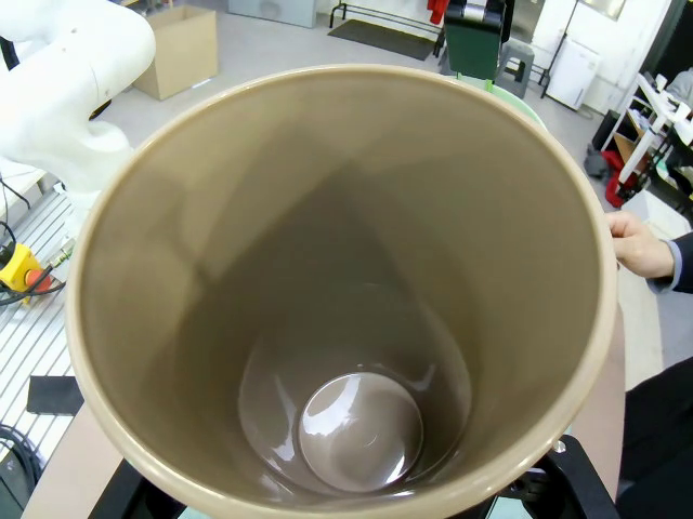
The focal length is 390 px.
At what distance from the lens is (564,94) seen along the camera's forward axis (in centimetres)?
278.4

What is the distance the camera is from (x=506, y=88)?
282.1cm

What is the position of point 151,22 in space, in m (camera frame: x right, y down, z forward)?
(-1.300, -1.601, 1.947)

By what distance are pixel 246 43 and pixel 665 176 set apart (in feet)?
10.51

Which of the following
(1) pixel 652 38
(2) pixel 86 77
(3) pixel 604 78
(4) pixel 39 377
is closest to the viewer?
(2) pixel 86 77

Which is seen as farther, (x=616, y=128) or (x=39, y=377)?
(x=616, y=128)

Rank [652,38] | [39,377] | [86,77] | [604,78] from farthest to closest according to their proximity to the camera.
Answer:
[604,78] > [652,38] > [39,377] > [86,77]

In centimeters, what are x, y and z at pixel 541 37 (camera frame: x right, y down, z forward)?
(161.5, -197.8, 266.1)

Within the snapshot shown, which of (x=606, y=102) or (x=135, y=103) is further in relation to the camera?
(x=606, y=102)

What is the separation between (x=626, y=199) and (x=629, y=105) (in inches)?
28.10

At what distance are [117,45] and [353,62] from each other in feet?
9.07

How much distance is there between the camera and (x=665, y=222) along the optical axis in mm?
1638

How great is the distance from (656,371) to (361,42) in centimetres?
325.9

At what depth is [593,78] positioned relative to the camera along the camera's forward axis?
267.8 centimetres

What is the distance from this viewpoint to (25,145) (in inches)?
11.72

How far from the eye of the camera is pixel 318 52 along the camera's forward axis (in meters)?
2.81

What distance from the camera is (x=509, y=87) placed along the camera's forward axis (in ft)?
9.21

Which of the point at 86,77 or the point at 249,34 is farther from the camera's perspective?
the point at 249,34

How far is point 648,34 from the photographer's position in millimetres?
2122

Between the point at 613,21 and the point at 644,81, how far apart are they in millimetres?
818

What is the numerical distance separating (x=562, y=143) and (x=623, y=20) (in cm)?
133.3

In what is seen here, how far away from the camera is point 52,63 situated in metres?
0.28

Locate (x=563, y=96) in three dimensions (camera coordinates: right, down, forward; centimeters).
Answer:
(181.3, -148.3, 280.8)
